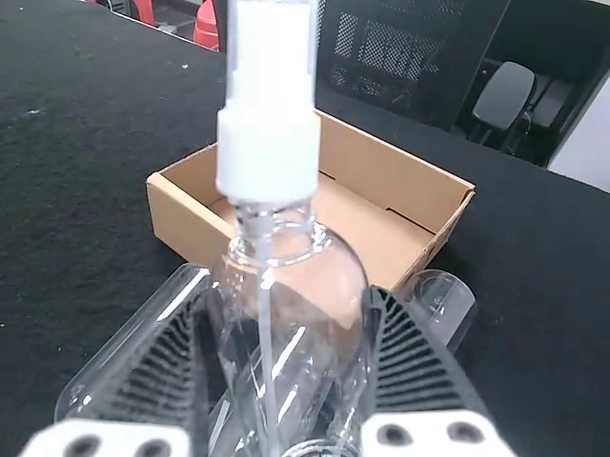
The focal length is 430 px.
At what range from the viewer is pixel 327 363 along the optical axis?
0.104 meters

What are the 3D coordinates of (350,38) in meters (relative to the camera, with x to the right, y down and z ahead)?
(0.076, -0.278, 0.648)

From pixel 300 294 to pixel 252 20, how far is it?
0.190 ft

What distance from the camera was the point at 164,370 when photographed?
9.0cm

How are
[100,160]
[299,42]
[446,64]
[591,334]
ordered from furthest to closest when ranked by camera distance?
[446,64] → [100,160] → [591,334] → [299,42]

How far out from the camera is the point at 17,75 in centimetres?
41.1

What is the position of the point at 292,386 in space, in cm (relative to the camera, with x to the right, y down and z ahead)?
(-0.2, 3.9, 10.4)

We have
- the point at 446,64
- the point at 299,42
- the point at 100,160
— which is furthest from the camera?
the point at 446,64

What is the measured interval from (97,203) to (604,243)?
38.2cm

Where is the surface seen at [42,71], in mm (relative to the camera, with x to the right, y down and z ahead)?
(-248, -148, 420)

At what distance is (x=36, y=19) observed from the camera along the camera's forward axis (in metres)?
0.505

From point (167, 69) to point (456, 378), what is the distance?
449mm

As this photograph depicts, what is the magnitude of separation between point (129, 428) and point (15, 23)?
1.891 ft

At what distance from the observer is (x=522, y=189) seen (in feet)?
1.233

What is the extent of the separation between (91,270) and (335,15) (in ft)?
1.749

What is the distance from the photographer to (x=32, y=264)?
10.22 inches

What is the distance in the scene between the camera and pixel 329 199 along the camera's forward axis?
336 millimetres

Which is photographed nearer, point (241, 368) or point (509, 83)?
point (241, 368)

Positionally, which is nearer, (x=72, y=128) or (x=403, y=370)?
(x=403, y=370)

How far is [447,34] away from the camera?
1.900 ft

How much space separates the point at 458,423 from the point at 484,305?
0.747ft

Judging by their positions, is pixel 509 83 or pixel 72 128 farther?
pixel 509 83

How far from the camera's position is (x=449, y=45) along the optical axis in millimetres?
588
